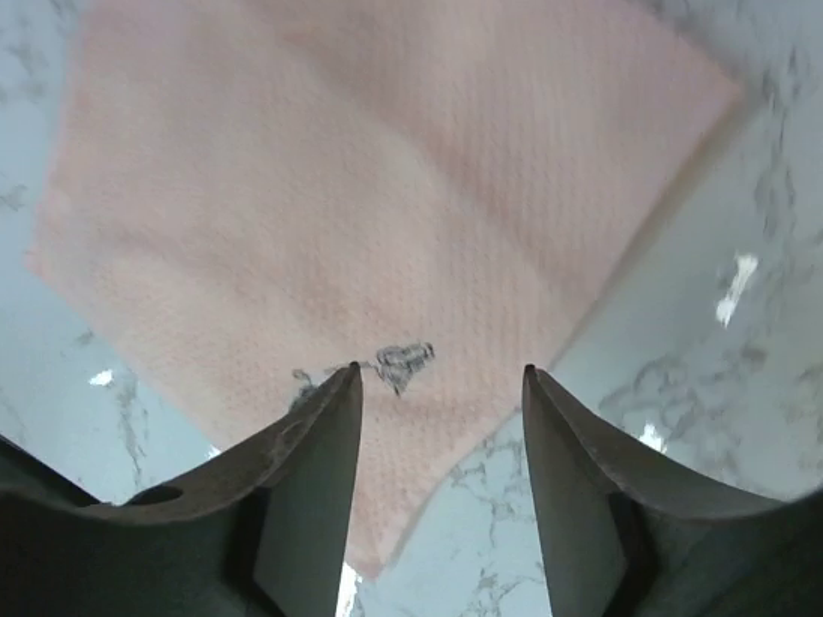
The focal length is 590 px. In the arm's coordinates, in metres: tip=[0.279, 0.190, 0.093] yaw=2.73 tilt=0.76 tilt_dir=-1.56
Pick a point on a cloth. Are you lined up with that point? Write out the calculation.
Cloth: pixel (385, 153)
Going straight down, the gripper lands at: (519, 320)
Gap right in the image ≈ -0.055 m
Gap up in the image ≈ 0.062 m
Image right, in the arm's axes = (cos(yaw), sin(yaw)) = (cos(2.73), sin(2.73)) = (-0.916, 0.400)
Image up, in the arm's axes = (-sin(yaw), cos(yaw)) = (-0.400, -0.916)
Move = gap right * image right + gap up * image up = -0.055 * (-0.916, 0.400) + 0.062 * (-0.400, -0.916) = (0.026, -0.079) m
Goal = tip + move = (0.279, 0.190) + (0.026, -0.079) = (0.305, 0.111) m
Distance to move = sqrt(0.026^2 + (-0.079)^2) = 0.083 m
Lined up (within 0.02 m)? 0.083 >= 0.02, so no
